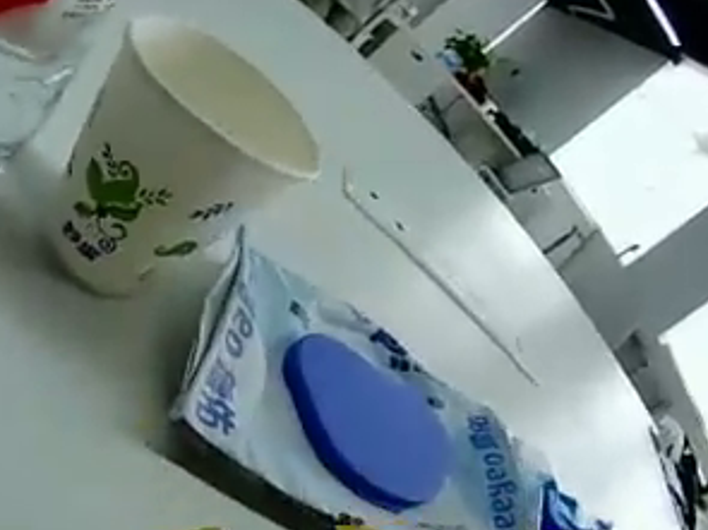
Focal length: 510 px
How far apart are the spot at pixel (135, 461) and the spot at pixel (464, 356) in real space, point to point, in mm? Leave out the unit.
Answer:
290
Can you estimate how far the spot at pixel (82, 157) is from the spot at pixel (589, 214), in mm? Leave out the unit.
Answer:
3842
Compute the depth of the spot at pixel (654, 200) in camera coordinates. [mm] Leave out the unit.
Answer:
3164
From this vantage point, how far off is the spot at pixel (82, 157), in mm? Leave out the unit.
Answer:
134
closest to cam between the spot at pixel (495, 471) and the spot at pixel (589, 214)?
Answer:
spot at pixel (495, 471)
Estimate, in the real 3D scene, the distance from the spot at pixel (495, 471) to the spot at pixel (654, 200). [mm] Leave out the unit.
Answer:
3625
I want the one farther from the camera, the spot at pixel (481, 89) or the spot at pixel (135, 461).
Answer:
spot at pixel (481, 89)
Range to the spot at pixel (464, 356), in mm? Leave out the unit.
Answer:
383
